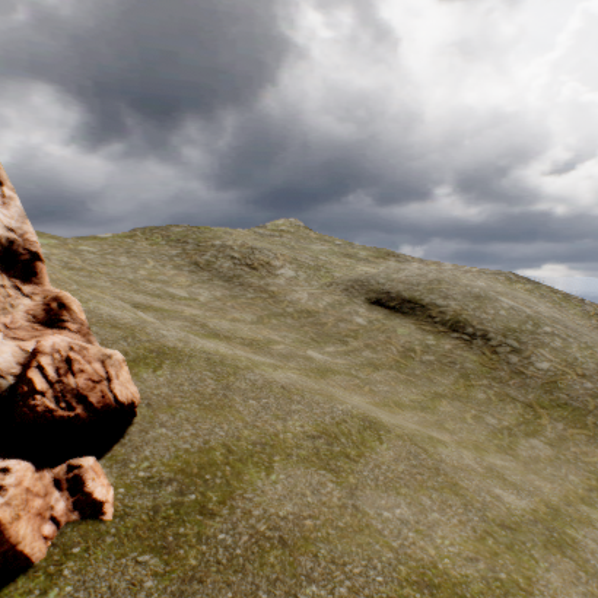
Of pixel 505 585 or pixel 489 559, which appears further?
pixel 489 559

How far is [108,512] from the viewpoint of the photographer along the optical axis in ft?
17.9

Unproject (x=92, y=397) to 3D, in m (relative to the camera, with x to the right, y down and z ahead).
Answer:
(-2.69, 1.32, 6.18)

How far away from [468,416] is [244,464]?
41.7ft

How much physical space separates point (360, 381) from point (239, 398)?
9.97 metres

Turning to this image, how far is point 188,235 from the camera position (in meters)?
37.4

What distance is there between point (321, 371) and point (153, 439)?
1139 centimetres

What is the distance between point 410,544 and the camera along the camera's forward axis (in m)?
6.23

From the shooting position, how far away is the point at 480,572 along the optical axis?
6.07 m

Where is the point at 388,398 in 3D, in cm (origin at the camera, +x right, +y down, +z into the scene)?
(329, 370, 1668)

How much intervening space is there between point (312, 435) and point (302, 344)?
12.6 meters

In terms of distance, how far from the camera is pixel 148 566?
499 cm

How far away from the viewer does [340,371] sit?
60.6ft

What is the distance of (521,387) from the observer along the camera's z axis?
19.9 meters

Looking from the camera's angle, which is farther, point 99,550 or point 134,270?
point 134,270

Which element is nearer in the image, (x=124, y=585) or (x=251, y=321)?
(x=124, y=585)

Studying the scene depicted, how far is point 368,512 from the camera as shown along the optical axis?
6672mm

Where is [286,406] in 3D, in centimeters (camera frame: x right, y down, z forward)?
(-23, 212, 898)

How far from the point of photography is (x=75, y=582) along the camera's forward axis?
15.4ft

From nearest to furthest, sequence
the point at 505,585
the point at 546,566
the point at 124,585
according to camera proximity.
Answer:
the point at 124,585, the point at 505,585, the point at 546,566

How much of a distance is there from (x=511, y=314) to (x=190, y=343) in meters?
21.9

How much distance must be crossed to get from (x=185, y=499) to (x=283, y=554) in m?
1.43

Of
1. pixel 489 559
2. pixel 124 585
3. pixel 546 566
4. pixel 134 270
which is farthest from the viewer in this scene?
pixel 134 270
